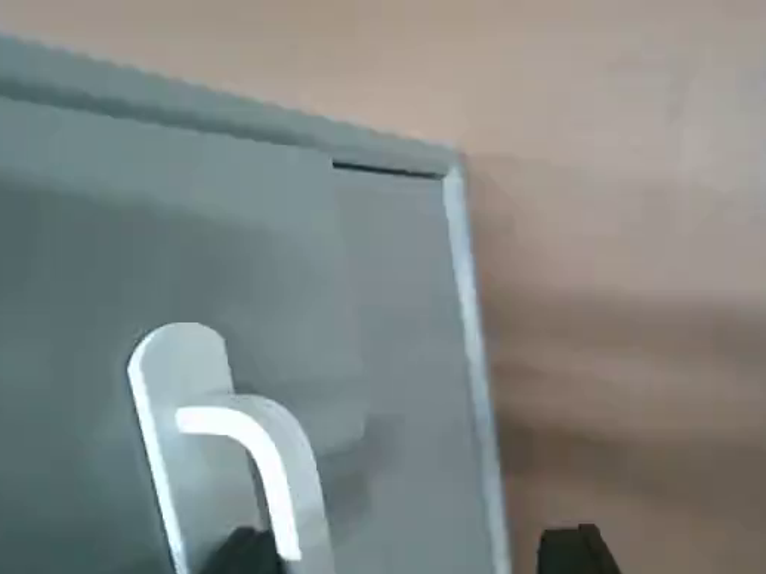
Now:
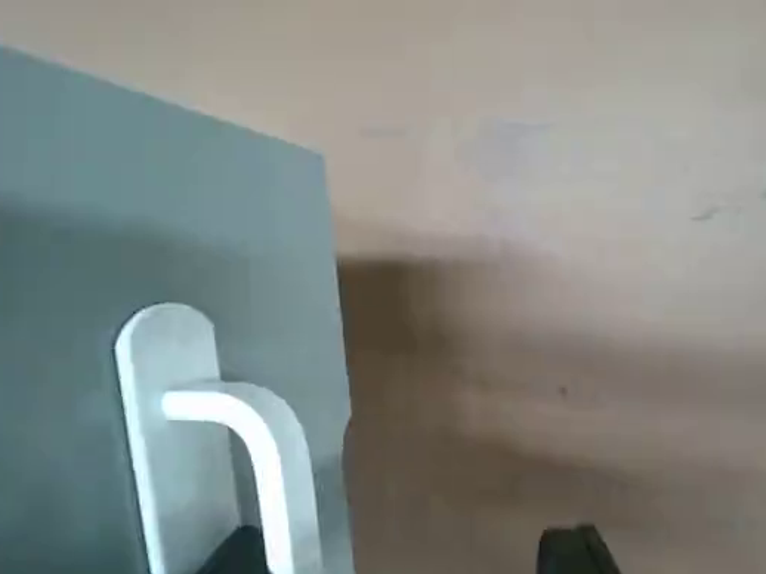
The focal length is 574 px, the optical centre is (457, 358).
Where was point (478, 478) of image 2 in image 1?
[740, 467]
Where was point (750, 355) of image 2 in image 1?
out of view
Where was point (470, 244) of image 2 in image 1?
[749, 197]
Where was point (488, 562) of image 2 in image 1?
[746, 560]
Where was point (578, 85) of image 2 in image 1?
out of view
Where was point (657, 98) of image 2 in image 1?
out of view
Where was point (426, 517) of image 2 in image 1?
[669, 509]
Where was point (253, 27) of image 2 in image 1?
out of view
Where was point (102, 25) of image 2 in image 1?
out of view
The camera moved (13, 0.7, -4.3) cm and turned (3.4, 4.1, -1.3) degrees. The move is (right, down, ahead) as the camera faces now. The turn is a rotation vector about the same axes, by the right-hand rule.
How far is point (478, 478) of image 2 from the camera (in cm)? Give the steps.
Same point in image 1: (740, 467)
Lens distortion: small
Without the rotation = (740, 467) rotated by (-3.4, -4.1, 1.3) degrees = (691, 505)
Disparity in x = 691 - 478 = 213 px
Pixels from centre = 691 - 457 = 234 px
Depth = (focal length * move right - pixels from centre * move ahead) / disparity = (574 * 13 - 234 * (-4.3)) / 213 = (7462 - (-1006.2)) / 213 = 8468.2 / 213 = 39.8 cm
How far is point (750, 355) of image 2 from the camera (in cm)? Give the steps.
Same point in image 1: out of view, so can't triangulate
Depth ~ 32.7 cm
